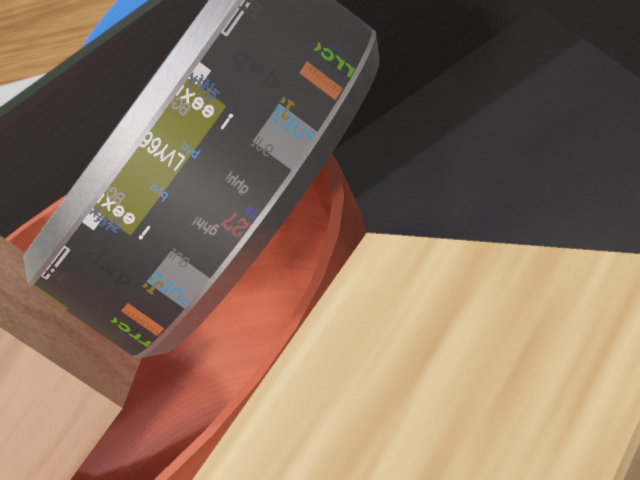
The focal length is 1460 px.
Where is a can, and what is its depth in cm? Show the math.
Pixel: (204, 168)
Endpoints: (132, 106), (286, 218)
Span in the image = √((286 − 132)² + (218 − 106)²) = 190 px
Physical span ≈ 3.5 cm
Depth = focal length × physical span ÷ span in the image = 1460 × 3.5 ÷ 190 = 26.9 cm
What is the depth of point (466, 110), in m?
0.43
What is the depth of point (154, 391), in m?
0.39
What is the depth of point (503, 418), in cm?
18.4
